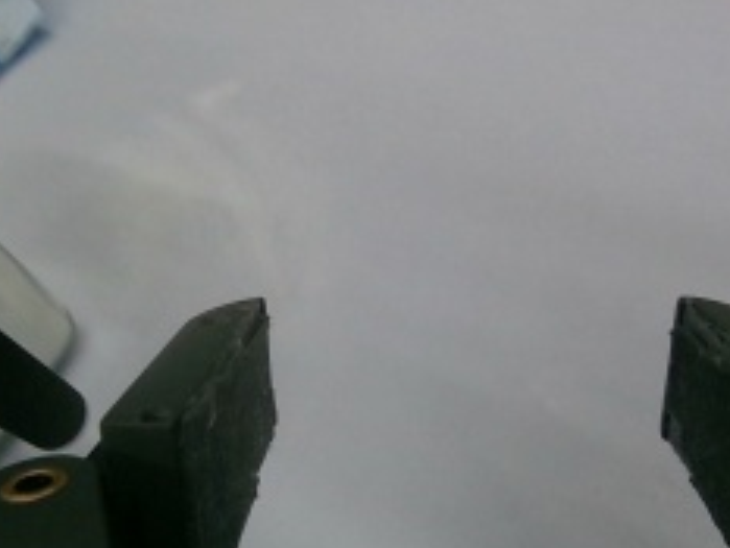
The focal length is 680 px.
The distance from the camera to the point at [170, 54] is 30.0 cm.
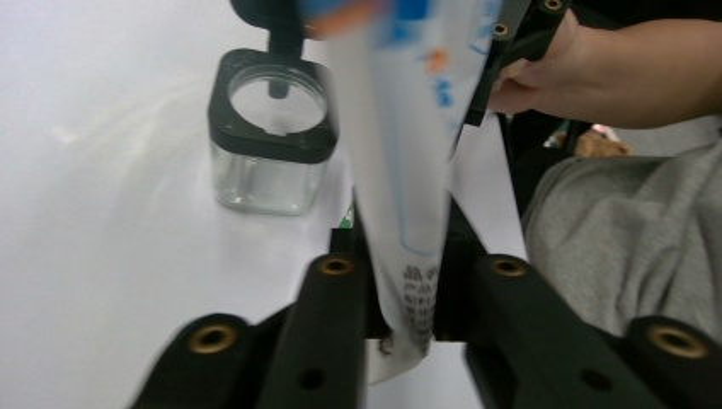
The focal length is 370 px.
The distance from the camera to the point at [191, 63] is 32.0 cm.
